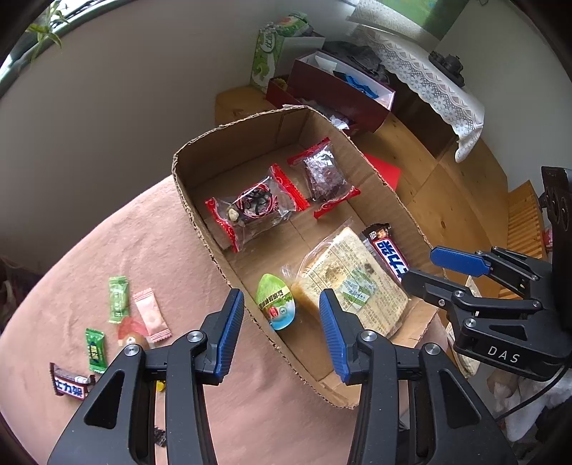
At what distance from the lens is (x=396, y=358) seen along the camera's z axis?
0.203 feet

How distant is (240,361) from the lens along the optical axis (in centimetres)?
18.0

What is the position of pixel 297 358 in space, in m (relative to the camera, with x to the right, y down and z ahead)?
(0.015, 0.113, 0.185)

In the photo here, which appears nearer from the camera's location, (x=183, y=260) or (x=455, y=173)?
(x=183, y=260)

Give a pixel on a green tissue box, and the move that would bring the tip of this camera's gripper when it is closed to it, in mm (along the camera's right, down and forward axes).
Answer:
[268,60], offset (-43, -598, 403)

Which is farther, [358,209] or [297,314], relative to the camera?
[358,209]

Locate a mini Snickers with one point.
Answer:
(69, 381)

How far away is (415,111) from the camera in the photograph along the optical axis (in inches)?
36.50

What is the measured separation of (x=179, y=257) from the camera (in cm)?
19.8

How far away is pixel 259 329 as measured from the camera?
193 millimetres

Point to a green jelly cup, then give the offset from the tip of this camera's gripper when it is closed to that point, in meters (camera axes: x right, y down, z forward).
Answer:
(275,302), offset (-0.005, 0.020, 0.050)

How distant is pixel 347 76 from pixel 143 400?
2.711ft

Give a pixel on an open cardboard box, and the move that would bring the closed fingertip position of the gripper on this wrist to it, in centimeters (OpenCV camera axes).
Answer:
(193, 214), offset (-6.6, -5.2, 2.5)

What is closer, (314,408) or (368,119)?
(314,408)

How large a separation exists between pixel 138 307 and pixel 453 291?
0.255 metres

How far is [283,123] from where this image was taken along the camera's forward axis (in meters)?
0.222

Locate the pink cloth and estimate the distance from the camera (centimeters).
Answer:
(125, 250), 18.5 centimeters

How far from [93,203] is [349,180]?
2.689 ft

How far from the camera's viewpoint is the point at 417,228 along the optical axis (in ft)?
0.631

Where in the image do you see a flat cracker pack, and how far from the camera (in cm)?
[354,282], 18.5 cm

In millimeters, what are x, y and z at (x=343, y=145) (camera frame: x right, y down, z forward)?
(66, -100, 216)

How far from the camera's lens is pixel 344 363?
0.069 metres

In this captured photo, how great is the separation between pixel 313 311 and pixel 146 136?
27.96 inches
